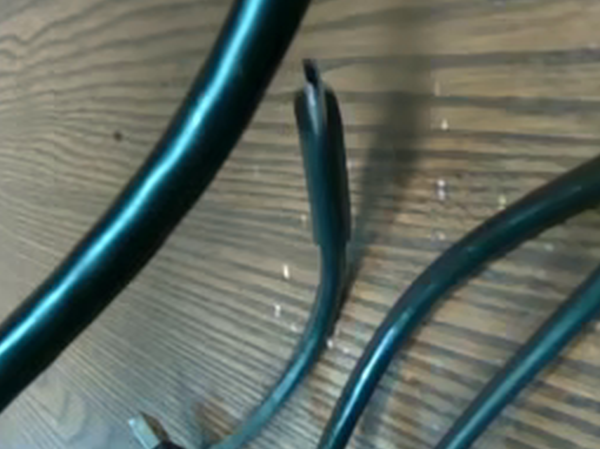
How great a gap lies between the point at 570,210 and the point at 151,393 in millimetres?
182

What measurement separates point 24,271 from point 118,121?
172 mm

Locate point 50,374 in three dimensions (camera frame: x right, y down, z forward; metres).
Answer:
(-0.119, 0.072, 0.371)

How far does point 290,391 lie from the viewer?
0.548ft

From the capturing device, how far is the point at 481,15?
107 mm

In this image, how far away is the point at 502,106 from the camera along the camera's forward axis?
10.6 cm

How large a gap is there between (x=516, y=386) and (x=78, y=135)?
0.20 m

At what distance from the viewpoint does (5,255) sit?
16.33 inches

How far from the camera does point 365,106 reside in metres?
0.13

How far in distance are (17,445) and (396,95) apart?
42.5cm

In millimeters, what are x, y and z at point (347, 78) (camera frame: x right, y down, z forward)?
(9, -26, 136)

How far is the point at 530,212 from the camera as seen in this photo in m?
0.10

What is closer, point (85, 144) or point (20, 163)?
point (85, 144)

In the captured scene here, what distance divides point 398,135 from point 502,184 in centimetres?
2.4

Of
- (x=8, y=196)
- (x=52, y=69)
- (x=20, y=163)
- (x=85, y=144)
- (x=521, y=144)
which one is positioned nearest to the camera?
(x=521, y=144)

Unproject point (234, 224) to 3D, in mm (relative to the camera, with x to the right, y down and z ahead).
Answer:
(-15, 0, 181)

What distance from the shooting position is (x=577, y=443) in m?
0.10

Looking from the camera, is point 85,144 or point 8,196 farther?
point 8,196

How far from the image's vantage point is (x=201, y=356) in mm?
209

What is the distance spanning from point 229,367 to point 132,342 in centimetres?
7.2

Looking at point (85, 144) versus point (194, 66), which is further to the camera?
point (85, 144)

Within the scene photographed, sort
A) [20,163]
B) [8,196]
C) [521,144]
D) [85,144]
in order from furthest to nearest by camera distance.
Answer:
[8,196] > [20,163] > [85,144] > [521,144]

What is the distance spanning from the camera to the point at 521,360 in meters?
0.11
